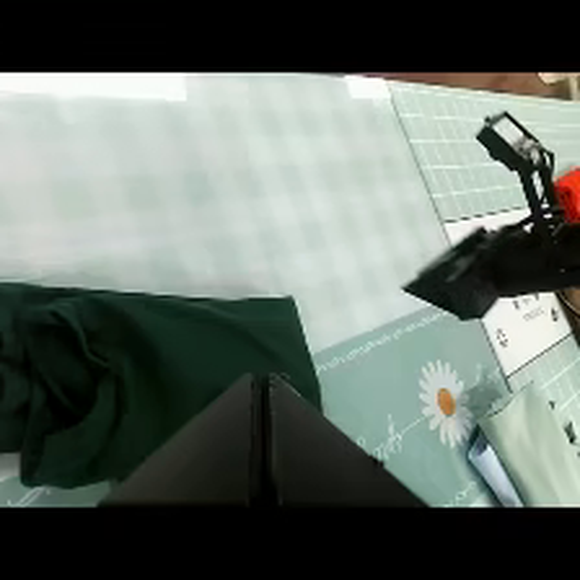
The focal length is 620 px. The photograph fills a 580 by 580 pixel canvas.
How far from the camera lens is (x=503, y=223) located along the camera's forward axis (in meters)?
1.152

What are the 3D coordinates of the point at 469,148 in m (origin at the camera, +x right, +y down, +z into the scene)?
(0.372, -0.282, 1.158)

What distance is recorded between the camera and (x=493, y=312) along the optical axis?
3.365 feet

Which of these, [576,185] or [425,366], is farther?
[576,185]

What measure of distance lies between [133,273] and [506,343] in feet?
2.246

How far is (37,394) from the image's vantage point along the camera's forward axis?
0.474m

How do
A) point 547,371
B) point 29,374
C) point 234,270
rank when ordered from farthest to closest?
point 547,371, point 234,270, point 29,374

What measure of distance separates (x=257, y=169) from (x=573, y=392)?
0.759 m

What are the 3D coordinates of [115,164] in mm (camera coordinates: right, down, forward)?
(-151, -132, 607)

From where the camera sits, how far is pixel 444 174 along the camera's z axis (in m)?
1.056

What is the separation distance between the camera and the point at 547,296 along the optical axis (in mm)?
1184

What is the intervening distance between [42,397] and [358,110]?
2.179 ft

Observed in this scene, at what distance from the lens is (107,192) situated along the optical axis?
1.937 ft

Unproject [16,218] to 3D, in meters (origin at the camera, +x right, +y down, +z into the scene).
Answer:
(-0.212, -0.068, 0.521)

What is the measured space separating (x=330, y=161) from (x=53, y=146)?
1.311ft

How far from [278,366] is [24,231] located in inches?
10.85

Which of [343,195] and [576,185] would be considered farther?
[576,185]

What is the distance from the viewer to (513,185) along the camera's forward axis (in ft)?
4.076

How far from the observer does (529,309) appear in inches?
43.96

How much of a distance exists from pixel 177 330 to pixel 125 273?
7.2cm

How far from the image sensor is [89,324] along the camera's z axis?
526mm

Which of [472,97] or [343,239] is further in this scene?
[472,97]

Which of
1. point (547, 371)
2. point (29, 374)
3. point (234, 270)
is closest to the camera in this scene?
point (29, 374)
